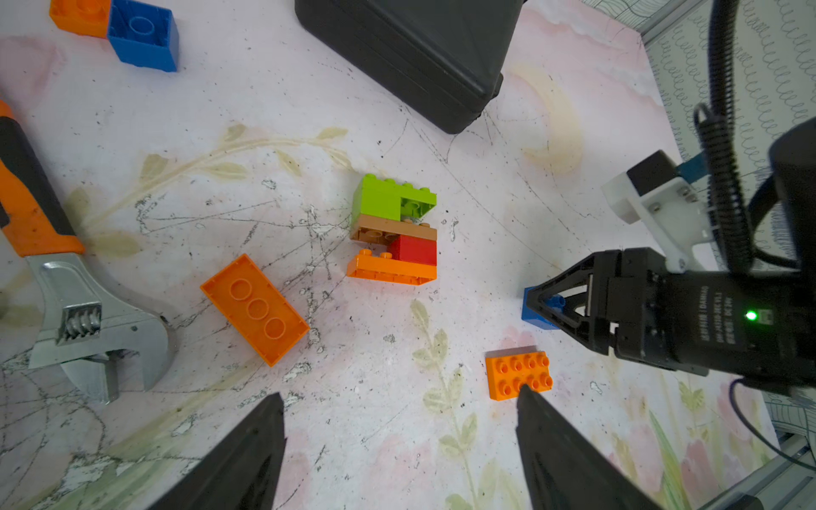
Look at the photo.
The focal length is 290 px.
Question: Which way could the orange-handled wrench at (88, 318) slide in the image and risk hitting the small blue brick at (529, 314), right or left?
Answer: right

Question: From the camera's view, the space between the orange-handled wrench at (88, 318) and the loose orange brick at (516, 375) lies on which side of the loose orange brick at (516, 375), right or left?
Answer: left

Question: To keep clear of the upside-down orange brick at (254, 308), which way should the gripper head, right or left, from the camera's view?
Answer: right

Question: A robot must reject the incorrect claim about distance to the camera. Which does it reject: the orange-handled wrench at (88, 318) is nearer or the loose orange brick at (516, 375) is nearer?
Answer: the loose orange brick is nearer

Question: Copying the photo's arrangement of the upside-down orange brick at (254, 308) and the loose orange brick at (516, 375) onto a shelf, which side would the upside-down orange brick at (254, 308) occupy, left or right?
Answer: left

